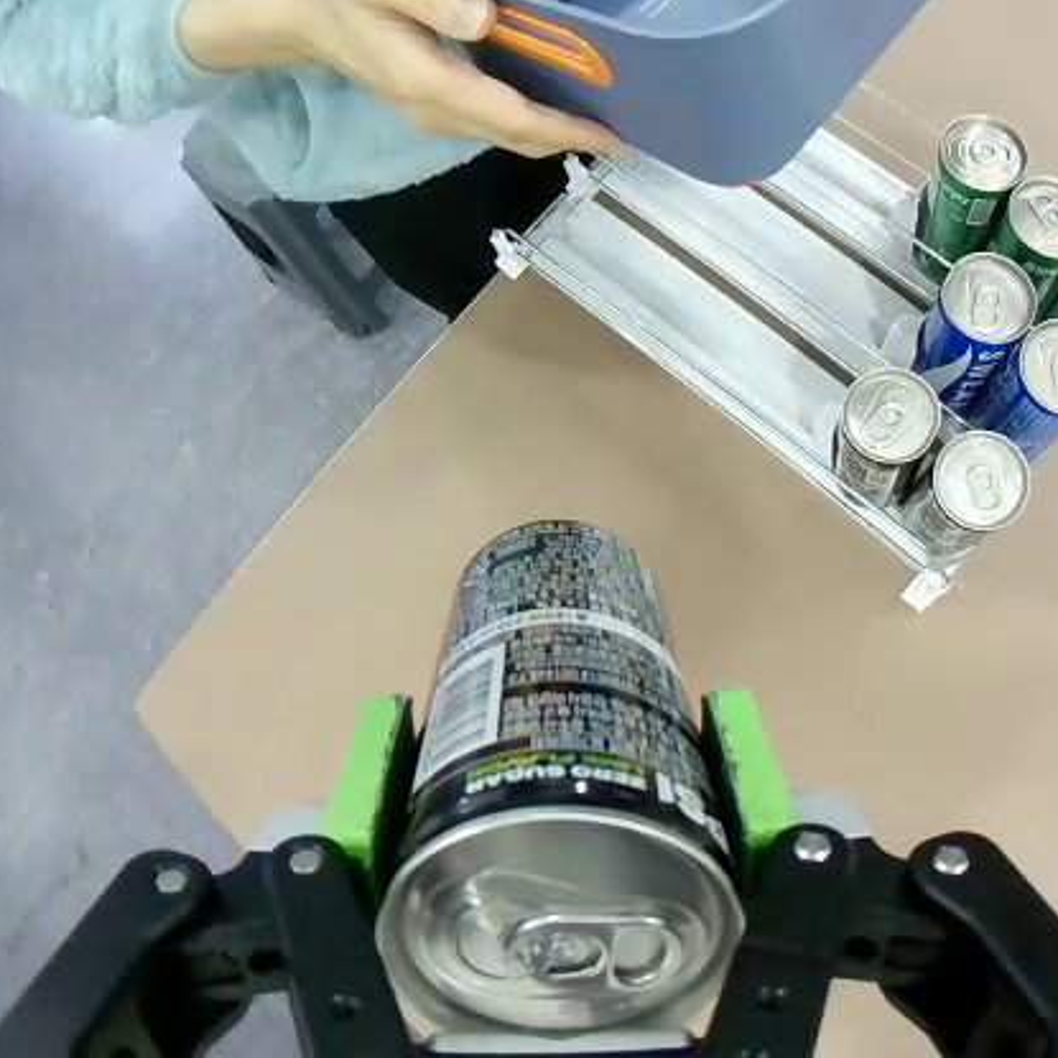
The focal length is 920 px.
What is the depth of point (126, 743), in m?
1.564
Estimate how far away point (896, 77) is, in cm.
62.9
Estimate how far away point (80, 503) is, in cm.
172.2
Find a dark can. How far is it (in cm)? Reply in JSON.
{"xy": [562, 898], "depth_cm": 10.3}
